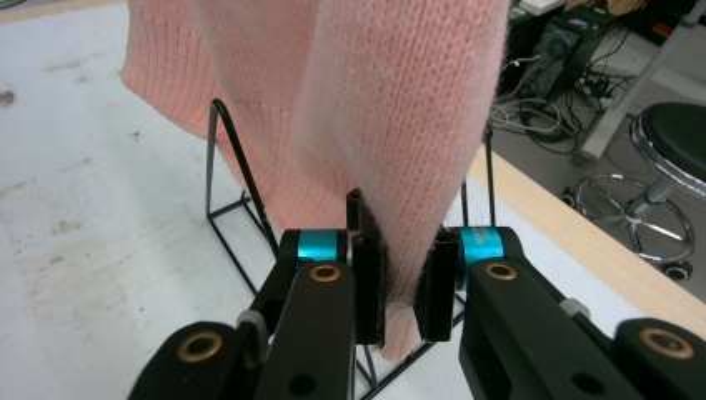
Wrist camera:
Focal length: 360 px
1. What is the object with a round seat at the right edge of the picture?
It is a black stool with a chrome base.
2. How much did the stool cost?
The photo can't tell us what the stool cost.
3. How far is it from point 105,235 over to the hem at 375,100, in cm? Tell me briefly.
About 30.4 centimetres apart.
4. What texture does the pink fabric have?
A knitted texture, ribbed in places
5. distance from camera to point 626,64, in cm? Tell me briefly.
It's 186.6 centimetres away.
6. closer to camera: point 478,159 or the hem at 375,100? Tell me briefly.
Should be the hem at 375,100.
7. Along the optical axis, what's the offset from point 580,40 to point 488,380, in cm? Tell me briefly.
My estimate is -124.2 centimetres.
